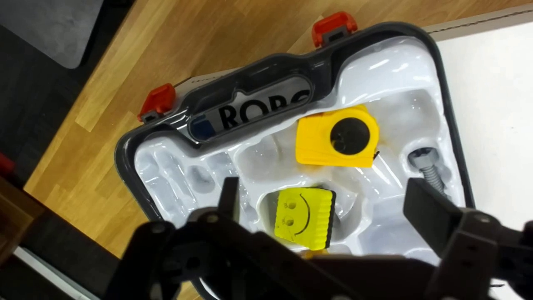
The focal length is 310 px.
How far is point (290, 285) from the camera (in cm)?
7.6
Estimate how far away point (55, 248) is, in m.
1.599
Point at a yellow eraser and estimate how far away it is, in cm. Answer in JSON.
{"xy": [294, 216], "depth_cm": 26.2}
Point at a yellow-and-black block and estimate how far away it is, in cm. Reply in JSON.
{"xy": [308, 141], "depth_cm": 23.8}
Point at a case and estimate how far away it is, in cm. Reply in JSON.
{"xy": [387, 62], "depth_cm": 20.0}
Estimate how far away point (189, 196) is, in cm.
29.0
